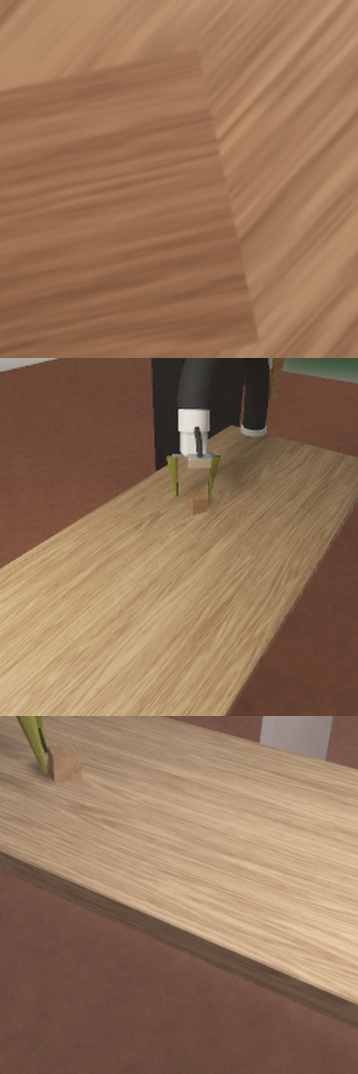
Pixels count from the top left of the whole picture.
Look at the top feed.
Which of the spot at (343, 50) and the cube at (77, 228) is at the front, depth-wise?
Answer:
cube at (77, 228)
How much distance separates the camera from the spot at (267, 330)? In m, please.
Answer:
0.133
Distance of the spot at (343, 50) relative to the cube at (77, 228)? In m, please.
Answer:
0.065
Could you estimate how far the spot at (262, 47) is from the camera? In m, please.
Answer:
0.125
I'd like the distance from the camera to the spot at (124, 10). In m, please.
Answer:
0.122
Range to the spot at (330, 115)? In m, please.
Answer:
0.128
